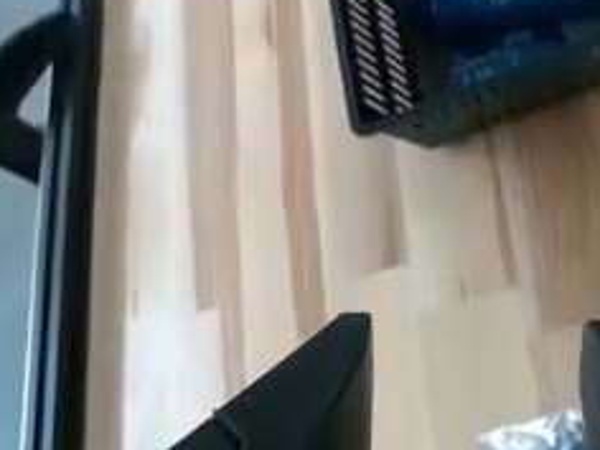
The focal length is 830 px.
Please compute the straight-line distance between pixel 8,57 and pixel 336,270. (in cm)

My estimate is 25.0 cm.

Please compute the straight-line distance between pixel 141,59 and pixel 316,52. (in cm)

My estimate is 12.7 cm.

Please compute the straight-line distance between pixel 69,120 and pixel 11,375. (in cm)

My estimate is 140.9 cm.

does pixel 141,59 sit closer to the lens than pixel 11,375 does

yes

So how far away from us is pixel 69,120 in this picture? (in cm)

Around 49.8 cm.

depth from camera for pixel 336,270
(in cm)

About 37.9 cm.

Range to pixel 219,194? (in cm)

The depth is 43.5 cm.

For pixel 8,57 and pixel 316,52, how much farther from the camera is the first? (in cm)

Approximately 6.7 cm.

